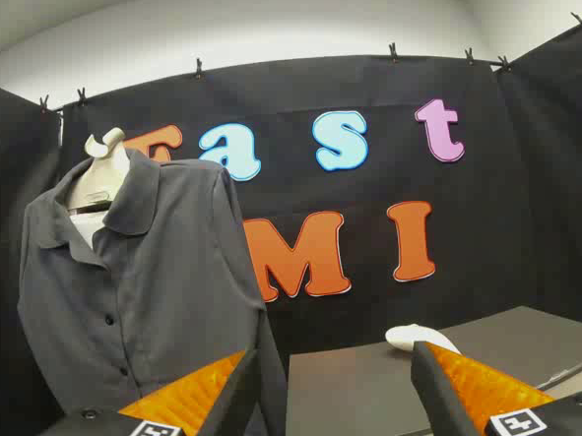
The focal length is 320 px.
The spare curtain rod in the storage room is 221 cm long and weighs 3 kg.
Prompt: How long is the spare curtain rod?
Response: 221 cm

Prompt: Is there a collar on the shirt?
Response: Yes, the shirt has a collar.

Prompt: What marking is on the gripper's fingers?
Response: Black and white square tags

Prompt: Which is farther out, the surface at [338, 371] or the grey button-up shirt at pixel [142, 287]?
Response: The surface at [338, 371]

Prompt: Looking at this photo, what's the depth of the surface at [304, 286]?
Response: Approx. 46.0 inches

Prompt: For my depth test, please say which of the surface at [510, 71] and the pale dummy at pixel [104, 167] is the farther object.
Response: The surface at [510, 71]

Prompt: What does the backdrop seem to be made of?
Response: Black fabric

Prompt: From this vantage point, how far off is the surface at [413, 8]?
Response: Approx. 66.1 inches

